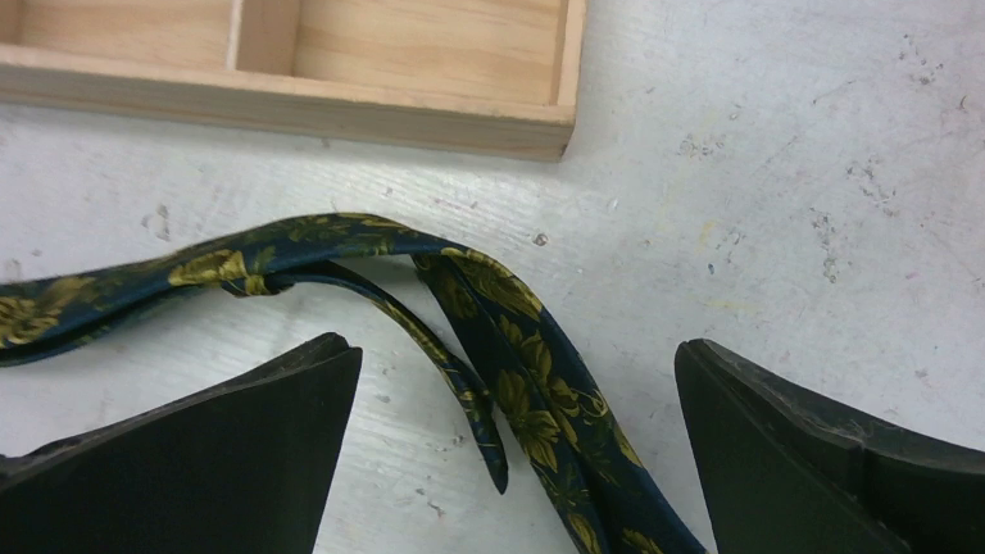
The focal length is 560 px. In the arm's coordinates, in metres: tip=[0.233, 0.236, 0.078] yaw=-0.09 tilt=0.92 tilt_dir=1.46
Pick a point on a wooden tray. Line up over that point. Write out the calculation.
Wooden tray: pixel (395, 57)
Spot straight below the gripper: (513, 336)
Error right in the image ~ -0.047 m
Error up in the image ~ 0.110 m
Image right, in the arm's axes = (cos(yaw), sin(yaw)) = (cos(-0.09), sin(-0.09)) = (0.996, -0.090)
Image up, in the arm's axes = (-sin(yaw), cos(yaw)) = (0.090, 0.996)
Move = error right * image right + error up * image up = -0.047 * (0.996, -0.090) + 0.110 * (0.090, 0.996) = (-0.037, 0.114) m
New position = tip + move = (0.233, 0.236) + (-0.037, 0.114) = (0.196, 0.350) m
Distance to move = sqrt((-0.037)**2 + 0.114**2) = 0.120 m
Lined up before the move (within 0.02 m)? 0.120 >= 0.02, so no
